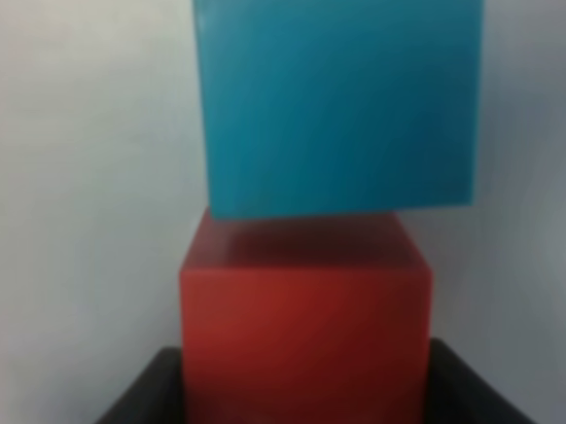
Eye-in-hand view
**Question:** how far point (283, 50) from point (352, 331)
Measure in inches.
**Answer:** roughly 1.9in

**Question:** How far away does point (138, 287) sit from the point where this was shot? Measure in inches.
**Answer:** roughly 5.4in

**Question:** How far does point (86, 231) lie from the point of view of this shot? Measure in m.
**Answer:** roughly 0.136m

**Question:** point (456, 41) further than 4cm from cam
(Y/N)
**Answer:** Y

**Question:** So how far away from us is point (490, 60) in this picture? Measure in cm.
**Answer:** roughly 12.9cm

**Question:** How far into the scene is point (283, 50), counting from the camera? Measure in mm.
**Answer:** roughly 89mm

